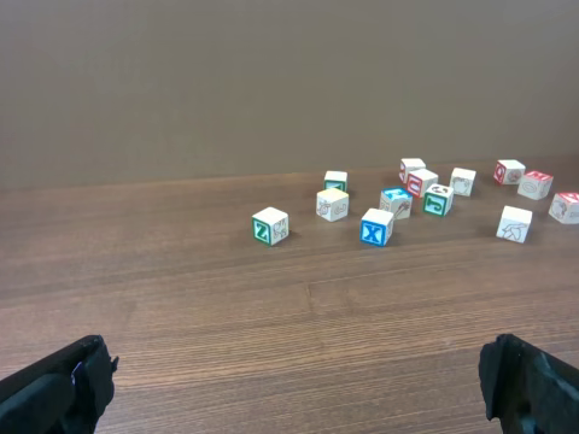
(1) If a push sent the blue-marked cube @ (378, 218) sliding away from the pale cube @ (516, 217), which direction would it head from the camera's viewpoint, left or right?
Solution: left
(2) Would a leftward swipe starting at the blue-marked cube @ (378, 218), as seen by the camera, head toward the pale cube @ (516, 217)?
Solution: no
